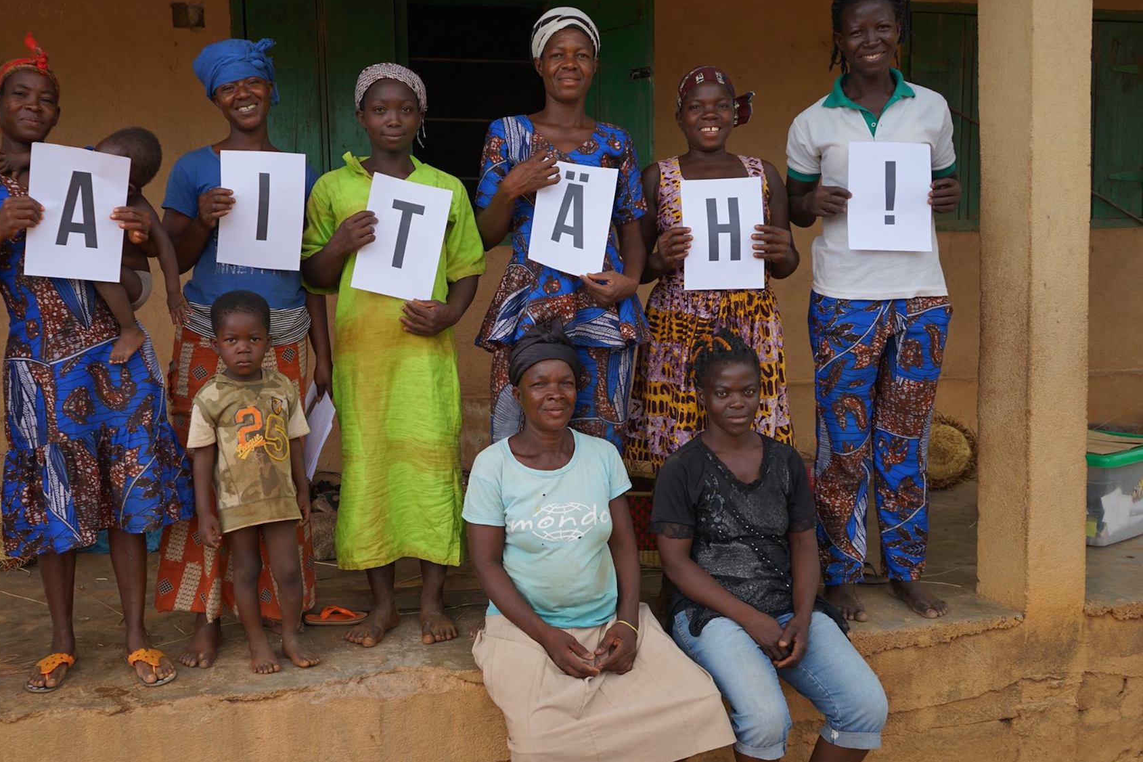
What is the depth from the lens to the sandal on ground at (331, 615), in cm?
365.2
